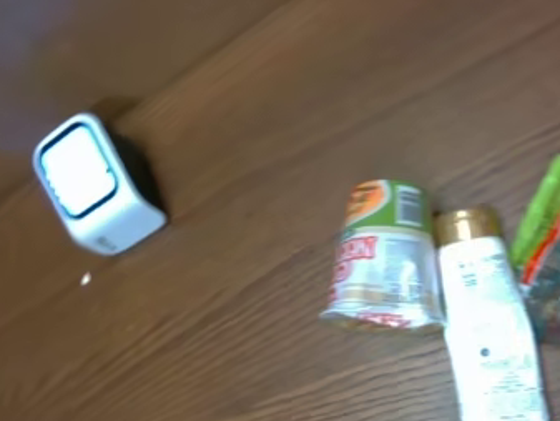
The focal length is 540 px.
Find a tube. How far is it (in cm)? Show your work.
Pixel: (501, 365)
Opposite edges: (449, 354), (535, 343)
Size in the image = √((535 - 449)² + (354 - 343)²) = 87 px
Real size ≈ 6.1 cm
Depth = focal length · real size / size in the image = 540 · 6.1 / 87 = 37.9 cm
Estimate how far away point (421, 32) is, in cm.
49.1
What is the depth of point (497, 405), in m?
0.390
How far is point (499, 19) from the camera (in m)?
0.463
